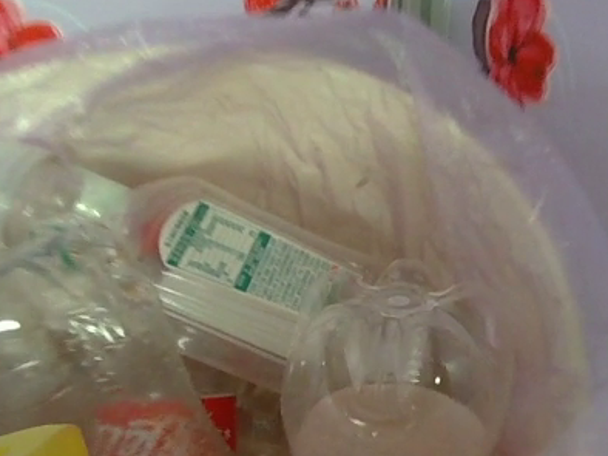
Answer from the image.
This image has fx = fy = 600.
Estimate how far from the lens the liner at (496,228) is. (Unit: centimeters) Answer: Somewhere near 17.5 cm.
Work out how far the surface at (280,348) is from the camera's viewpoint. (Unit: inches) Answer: Its depth is about 9.3 in.
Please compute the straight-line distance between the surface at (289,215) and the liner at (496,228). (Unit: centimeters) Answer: Around 15.6 cm.
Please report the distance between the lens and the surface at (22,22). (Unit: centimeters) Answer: It's 38.2 cm away.
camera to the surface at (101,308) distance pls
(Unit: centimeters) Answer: Roughly 21.8 cm.
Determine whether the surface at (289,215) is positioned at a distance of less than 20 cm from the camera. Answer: No
